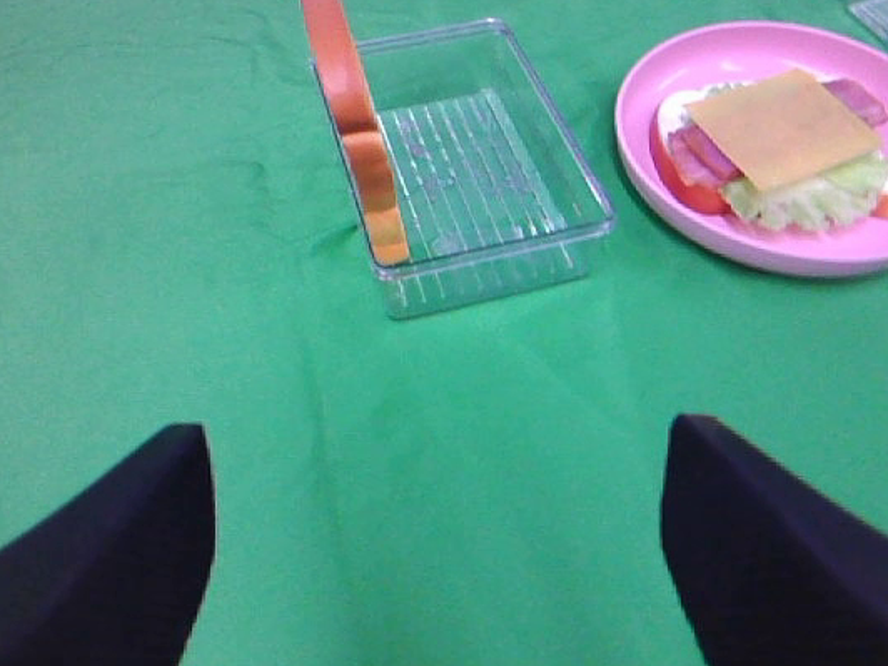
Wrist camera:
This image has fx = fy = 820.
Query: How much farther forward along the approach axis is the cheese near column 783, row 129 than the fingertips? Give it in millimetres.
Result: about 386 millimetres
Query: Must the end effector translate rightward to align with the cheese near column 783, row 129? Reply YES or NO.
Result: YES
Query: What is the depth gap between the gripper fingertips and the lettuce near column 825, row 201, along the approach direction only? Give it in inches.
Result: about 13.9 inches
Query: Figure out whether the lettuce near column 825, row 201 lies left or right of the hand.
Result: right
